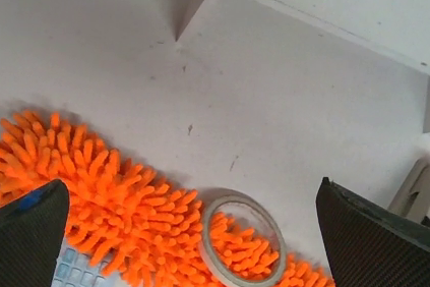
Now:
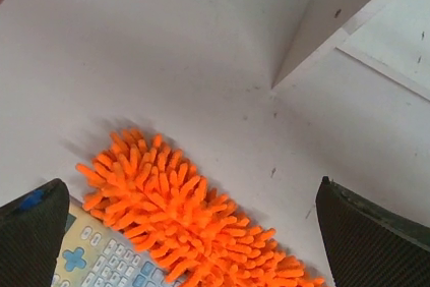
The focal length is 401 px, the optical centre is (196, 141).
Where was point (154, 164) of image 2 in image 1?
[53, 147]
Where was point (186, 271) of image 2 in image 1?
[111, 249]
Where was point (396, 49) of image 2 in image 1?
out of view
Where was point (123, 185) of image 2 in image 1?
[24, 176]
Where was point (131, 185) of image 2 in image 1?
[32, 174]
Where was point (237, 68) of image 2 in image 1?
[135, 23]
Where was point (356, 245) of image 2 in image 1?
on the gripper
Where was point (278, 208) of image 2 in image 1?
[199, 165]
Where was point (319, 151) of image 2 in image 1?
[235, 99]
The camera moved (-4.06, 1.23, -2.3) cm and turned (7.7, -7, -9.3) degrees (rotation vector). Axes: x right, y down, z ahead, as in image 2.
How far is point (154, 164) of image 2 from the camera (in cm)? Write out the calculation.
In image 1: (53, 147)
Lens distortion: small
With the camera's turn undone = (53, 147) rotated by (-7.7, 7, 9.3) degrees = (102, 181)
Disparity in x = 102 - 154 = -52 px
Pixels from centre = 102 - 196 = -94 px
Depth = (focal length * move right - pixels from centre * move ahead) / disparity = (401 * (-4.06) - (-94) * (-2.3)) / (-52) = (-1628.06 - 216.2) / (-52) = -1844.26 / (-52) = 35.5 cm
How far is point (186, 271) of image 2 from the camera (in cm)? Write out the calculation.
In image 1: (111, 249)
Lens distortion: small
With the camera's turn undone = (111, 249) rotated by (-7.7, 7, 9.3) degrees = (137, 294)
Disparity in x = 137 - 186 = -49 px
Pixels from centre = 137 - 196 = -59 px
Depth = (focal length * move right - pixels from centre * move ahead) / disparity = (401 * (-4.06) - (-59) * (-2.3)) / (-49) = (-1628.06 - 135.7) / (-49) = -1763.76 / (-49) = 36.0 cm
